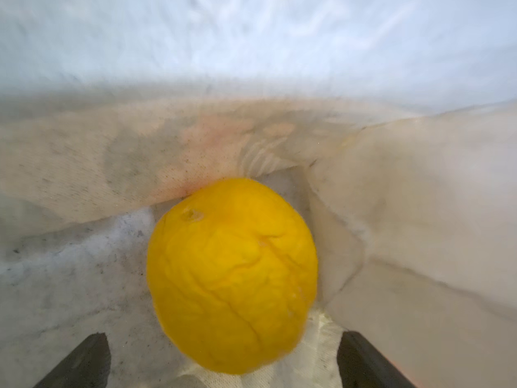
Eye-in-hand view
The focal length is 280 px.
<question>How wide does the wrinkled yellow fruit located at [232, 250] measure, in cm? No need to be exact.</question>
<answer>approximately 7 centimeters</answer>
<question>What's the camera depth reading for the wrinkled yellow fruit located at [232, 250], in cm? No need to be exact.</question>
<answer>approximately 9 centimeters</answer>
